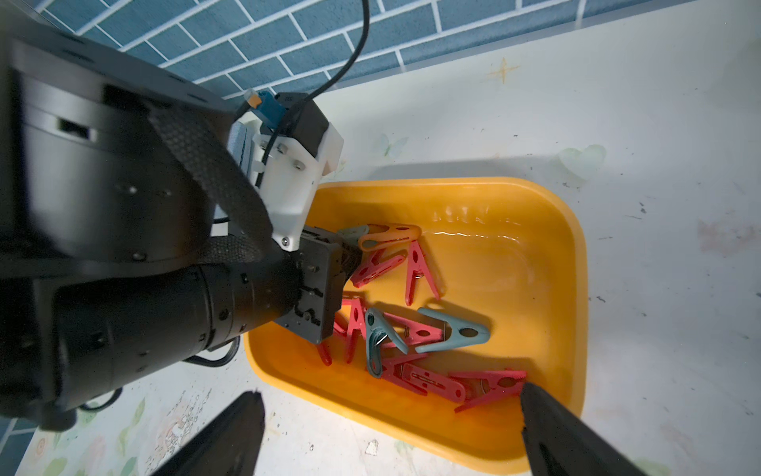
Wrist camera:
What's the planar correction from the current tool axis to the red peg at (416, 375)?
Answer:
2.5 cm to the right, 9.8 cm down
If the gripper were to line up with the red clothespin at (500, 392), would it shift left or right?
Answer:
right
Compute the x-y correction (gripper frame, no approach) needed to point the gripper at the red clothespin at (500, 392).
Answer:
8.3 cm to the right, 8.7 cm down
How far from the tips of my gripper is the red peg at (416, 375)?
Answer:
13.6 cm
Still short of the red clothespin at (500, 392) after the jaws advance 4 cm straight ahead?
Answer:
yes
